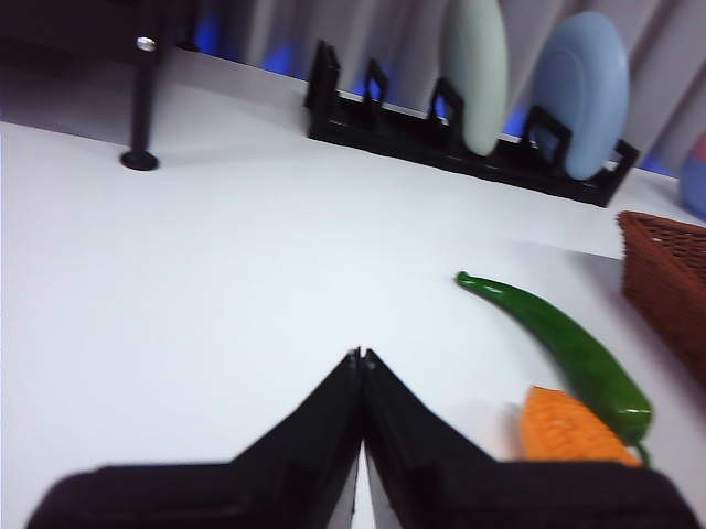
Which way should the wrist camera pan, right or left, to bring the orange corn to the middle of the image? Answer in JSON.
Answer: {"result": "right"}
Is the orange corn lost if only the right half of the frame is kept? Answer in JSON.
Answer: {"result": "no"}
